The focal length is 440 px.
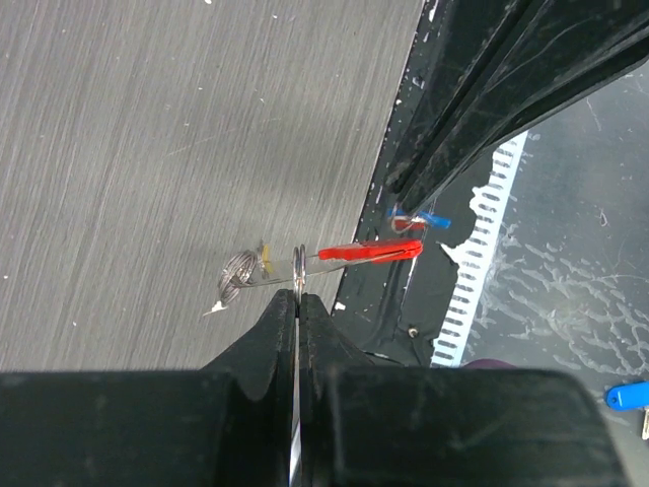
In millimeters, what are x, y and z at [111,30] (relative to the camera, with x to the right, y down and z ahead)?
(-192, -191, 382)

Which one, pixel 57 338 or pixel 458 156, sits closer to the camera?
pixel 458 156

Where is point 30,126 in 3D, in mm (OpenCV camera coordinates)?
(-261, -104, 374)

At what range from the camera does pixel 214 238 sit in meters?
0.390

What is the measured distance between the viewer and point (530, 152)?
419mm

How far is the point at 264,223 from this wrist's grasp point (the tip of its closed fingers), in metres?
0.253

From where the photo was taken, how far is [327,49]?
0.402 metres

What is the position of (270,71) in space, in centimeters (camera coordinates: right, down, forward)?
(-5.0, -15.6, 39.7)

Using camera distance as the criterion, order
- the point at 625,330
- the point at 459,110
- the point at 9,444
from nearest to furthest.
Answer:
1. the point at 9,444
2. the point at 459,110
3. the point at 625,330

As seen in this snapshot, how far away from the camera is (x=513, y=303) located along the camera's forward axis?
0.416 m

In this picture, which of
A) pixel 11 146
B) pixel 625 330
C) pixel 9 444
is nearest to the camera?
pixel 9 444

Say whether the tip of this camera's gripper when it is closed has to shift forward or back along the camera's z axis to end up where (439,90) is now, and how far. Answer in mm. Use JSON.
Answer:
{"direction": "back", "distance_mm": 46}

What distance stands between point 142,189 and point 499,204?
12.88 inches

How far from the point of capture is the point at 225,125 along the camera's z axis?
39.2 centimetres

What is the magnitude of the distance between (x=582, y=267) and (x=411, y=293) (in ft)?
0.546

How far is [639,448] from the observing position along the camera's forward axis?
0.429 meters

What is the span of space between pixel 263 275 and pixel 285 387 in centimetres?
31.2

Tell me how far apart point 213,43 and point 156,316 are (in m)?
0.251

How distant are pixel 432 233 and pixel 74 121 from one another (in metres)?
0.339

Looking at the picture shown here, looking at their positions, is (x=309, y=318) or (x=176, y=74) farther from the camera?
(x=176, y=74)

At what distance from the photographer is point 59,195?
376 millimetres

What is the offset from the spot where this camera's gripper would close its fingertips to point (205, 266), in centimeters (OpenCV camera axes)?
(-9.7, 0.2, 24.0)

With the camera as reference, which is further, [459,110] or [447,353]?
[447,353]

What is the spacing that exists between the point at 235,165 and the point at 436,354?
252 millimetres

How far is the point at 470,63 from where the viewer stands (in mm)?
96

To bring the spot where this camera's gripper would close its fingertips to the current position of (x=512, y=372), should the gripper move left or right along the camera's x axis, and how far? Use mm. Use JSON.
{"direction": "right", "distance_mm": 25}

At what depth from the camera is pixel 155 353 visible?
1.261 feet
